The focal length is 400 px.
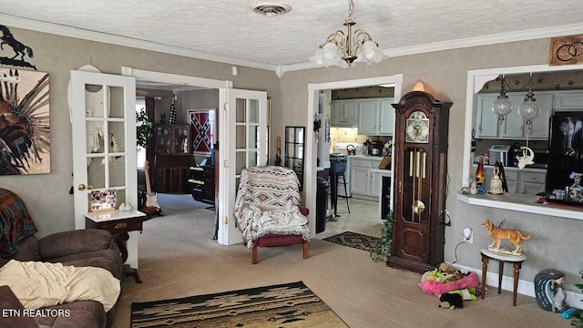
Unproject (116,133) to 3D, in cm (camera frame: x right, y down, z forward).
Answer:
(-181, -32, 418)

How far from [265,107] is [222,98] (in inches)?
25.7

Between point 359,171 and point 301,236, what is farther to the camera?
point 359,171

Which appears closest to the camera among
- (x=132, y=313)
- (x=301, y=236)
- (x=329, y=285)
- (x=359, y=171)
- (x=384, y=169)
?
(x=132, y=313)

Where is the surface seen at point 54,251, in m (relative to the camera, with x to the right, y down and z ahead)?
(-1.95, 0.72, 3.32)

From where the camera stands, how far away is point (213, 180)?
304 inches

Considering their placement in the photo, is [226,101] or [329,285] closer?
[329,285]

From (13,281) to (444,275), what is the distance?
353 centimetres

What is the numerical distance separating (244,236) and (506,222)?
2.78 metres

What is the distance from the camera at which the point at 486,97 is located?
23.0 feet

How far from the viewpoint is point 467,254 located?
13.9 ft

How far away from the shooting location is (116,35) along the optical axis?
13.4 feet

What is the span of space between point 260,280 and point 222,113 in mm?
2228

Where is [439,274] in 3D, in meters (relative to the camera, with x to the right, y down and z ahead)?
(1.43, 1.07, 3.91)

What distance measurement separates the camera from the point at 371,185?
8.52 metres

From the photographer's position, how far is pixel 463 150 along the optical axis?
420 cm

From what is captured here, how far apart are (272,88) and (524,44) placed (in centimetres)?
324

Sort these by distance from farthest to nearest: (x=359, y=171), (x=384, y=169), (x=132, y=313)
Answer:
(x=359, y=171) > (x=384, y=169) > (x=132, y=313)

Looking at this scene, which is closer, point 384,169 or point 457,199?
point 457,199

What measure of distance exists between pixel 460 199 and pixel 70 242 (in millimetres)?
3641

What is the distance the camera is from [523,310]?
3516 mm

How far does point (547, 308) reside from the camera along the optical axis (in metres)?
3.53

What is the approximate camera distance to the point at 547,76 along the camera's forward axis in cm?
648
